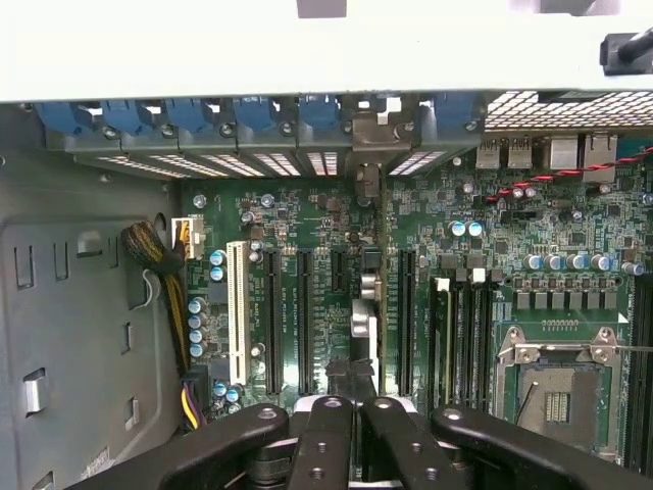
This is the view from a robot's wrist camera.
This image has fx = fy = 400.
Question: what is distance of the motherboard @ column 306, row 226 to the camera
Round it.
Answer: 25 cm.

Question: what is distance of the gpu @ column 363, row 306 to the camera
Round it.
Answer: 20 cm.

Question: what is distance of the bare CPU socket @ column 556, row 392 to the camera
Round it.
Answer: 25 cm.

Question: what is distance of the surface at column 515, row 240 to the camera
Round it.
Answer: 24 cm.

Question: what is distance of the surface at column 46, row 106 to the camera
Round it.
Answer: 12 cm.

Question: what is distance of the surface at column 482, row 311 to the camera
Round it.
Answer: 24 cm.

